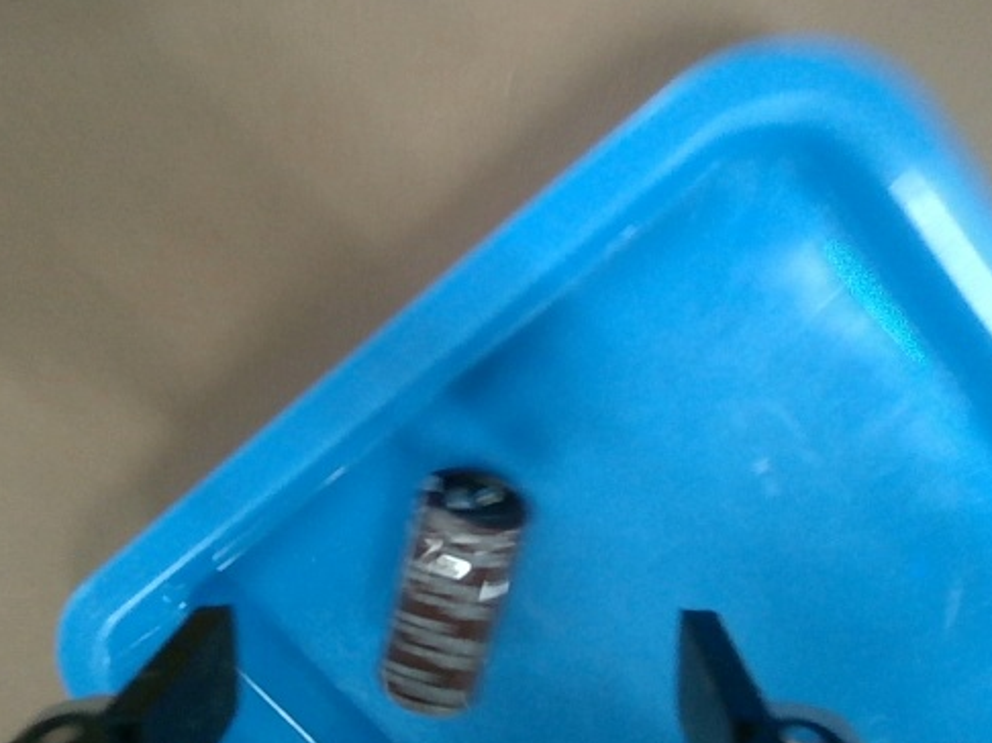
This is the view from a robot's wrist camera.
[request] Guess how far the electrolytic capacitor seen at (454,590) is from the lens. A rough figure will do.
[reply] 0.20 metres
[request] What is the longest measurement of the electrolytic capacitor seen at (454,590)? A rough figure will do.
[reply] 0.07 metres
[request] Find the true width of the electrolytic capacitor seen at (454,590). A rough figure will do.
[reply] 0.03 metres
